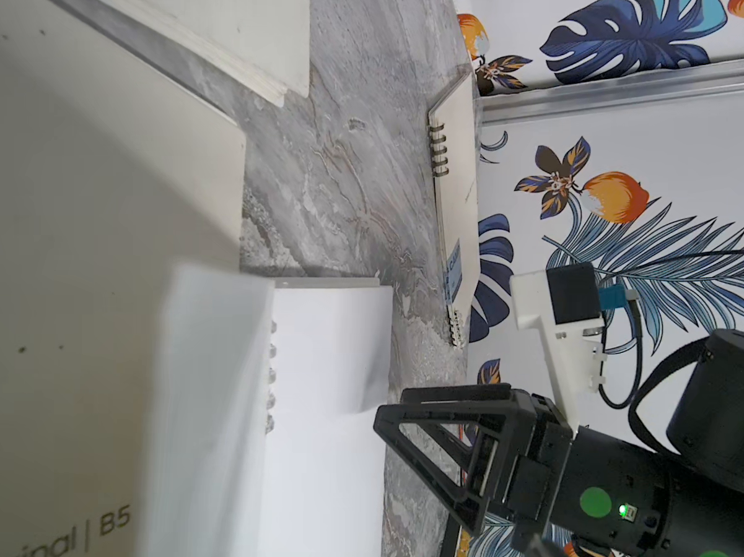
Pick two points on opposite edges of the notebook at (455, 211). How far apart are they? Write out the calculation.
Physical span ≈ 28.6 cm
Edges: (450, 87), (462, 344)
Span in pixels = sqrt((462 - 450)^2 + (344 - 87)^2) = 257 px
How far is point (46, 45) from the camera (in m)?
0.10
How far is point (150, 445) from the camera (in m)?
0.13
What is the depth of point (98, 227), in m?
0.12
